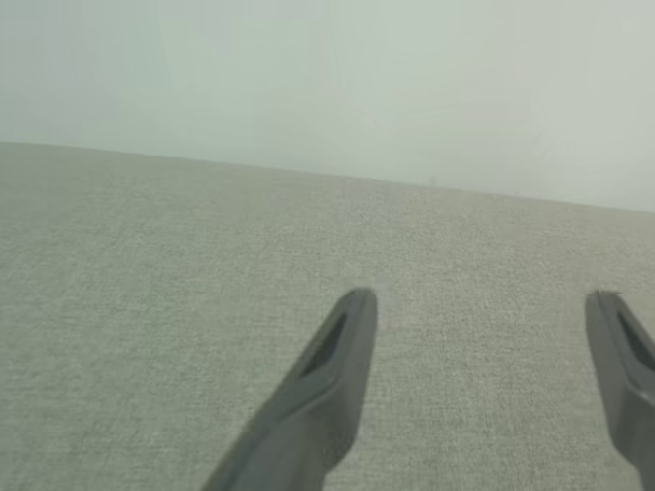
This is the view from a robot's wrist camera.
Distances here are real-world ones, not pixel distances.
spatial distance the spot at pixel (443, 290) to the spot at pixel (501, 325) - 0.038 m.
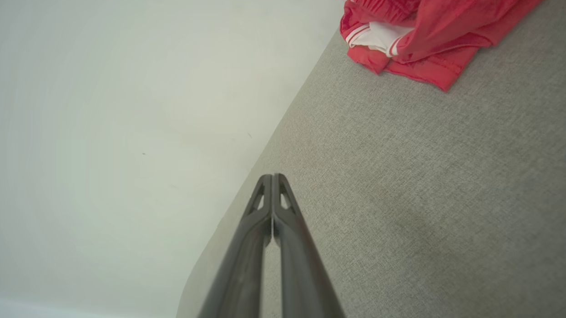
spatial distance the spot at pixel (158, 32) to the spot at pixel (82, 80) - 0.209 m.
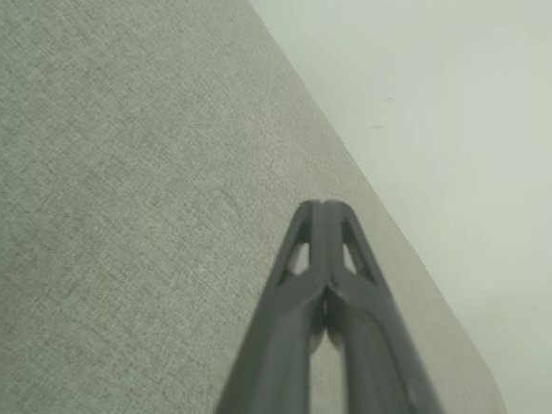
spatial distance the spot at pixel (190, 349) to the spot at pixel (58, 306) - 0.058 m.
